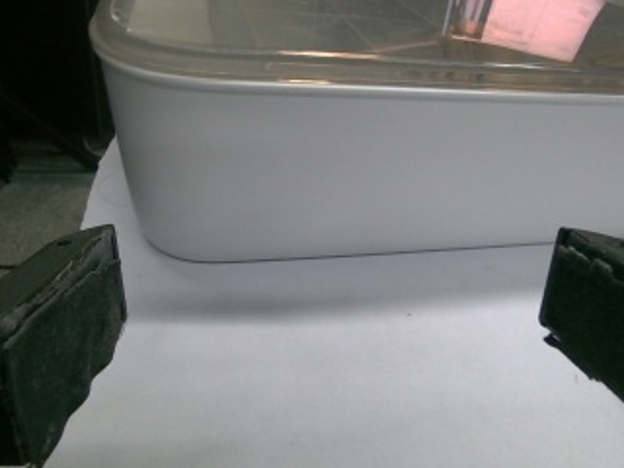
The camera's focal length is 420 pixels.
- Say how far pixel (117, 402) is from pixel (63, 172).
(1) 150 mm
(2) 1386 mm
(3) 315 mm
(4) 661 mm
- (2) 1386 mm
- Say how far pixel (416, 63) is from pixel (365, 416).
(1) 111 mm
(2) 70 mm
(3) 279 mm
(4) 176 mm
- (1) 111 mm
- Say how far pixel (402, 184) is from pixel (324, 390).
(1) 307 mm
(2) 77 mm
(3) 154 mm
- (2) 77 mm
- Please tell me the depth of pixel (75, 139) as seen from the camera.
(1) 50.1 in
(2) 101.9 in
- (1) 50.1 in
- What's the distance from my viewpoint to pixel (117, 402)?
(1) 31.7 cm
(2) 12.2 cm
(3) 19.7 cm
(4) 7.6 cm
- (2) 12.2 cm
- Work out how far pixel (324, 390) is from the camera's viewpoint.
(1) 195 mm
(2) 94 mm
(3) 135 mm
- (3) 135 mm
